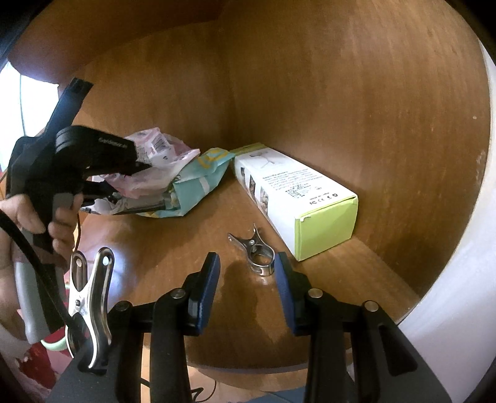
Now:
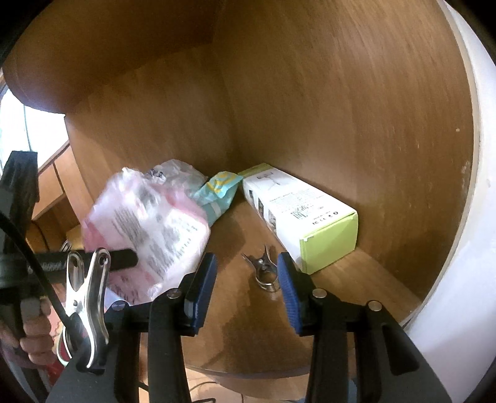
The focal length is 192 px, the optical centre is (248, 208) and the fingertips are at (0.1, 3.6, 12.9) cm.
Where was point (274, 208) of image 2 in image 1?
[267, 186]
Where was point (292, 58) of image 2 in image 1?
[303, 35]
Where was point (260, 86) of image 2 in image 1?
[265, 63]
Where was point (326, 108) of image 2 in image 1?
[335, 87]
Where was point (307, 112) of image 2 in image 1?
[313, 91]
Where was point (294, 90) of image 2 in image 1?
[301, 68]
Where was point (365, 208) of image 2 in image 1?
[368, 193]
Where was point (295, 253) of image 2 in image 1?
[288, 236]
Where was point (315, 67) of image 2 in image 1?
[328, 46]
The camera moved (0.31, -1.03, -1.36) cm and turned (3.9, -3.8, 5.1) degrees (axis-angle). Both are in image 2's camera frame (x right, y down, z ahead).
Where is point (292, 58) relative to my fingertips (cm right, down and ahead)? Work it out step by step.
Match in image 1: (303, 35)
Lens distortion: too large to triangulate
Depth by eye: about 12.6 cm
Right of the camera: about 3.8 cm
Down from the camera: about -13.2 cm
Offset = (right, down, depth) - fingertips = (3.8, -13.2, 12.6) - (0.1, 3.6, 12.9) = (3.7, -16.8, -0.3) cm
Would closing now pinch that exact spot? no
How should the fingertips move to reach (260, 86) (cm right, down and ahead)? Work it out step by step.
Match in image 1: (265, 63)
Lens distortion: too large to triangulate
Depth by eye: about 20.8 cm
Right of the camera: about 1.5 cm
Down from the camera: about -15.6 cm
Offset = (right, down, depth) - fingertips = (1.5, -15.6, 20.8) - (0.1, 3.6, 12.9) = (1.4, -19.2, 7.9) cm
Would closing now pinch that exact spot? no
